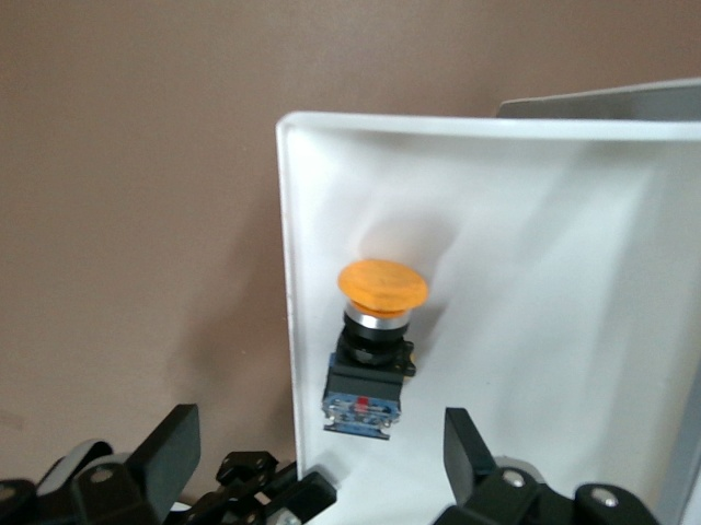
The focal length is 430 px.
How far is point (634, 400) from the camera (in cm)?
17.9
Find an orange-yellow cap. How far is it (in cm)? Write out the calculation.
Pixel: (383, 289)
Edges: (340, 288), (427, 288)
Size in pixels = 427 - 340 = 87 px
Physical size ≈ 3.5 cm
Depth = focal length · physical size / size in pixels = 430 · 3.5 / 87 = 17.3 cm
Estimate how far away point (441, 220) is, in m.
0.167
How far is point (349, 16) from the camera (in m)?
0.347
